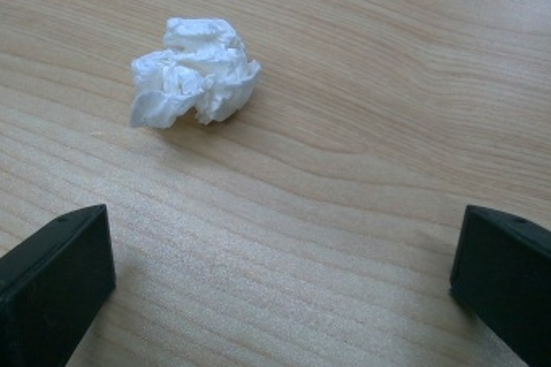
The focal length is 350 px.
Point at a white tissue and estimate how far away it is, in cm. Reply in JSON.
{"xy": [199, 75], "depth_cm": 10.1}
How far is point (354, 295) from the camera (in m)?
0.096
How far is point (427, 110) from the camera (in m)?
0.122
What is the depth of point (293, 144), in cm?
11.7
